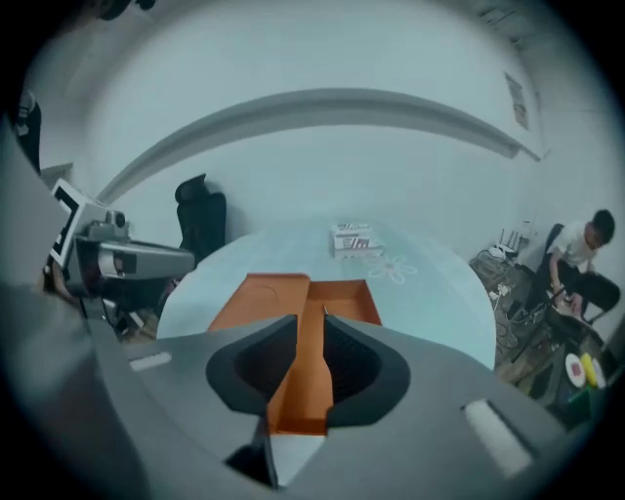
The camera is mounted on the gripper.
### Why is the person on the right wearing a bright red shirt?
The person's shirt isn't red; it looks white or pale.

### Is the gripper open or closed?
Slightly open

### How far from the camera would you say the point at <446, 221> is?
36.5 in

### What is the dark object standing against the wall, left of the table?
It is a black high-backed chair with a headrest.

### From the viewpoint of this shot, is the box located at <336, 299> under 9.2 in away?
No

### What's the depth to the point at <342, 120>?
28.2 in

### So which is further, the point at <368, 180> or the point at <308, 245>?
The point at <368, 180>

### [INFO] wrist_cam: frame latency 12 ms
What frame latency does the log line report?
The log line reports a frame latency of 12 ms.

